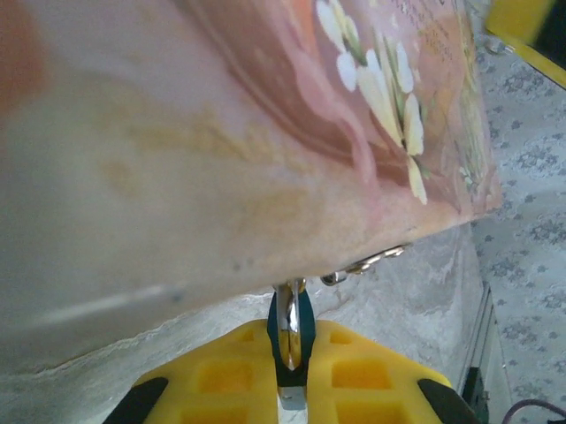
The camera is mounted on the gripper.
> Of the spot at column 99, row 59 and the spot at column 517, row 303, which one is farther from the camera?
the spot at column 517, row 303
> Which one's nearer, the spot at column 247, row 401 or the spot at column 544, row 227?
the spot at column 247, row 401
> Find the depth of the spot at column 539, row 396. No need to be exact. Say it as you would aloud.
fifty-six centimetres
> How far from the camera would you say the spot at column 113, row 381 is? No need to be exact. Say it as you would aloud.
ten centimetres
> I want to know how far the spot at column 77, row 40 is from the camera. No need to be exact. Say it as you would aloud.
four centimetres
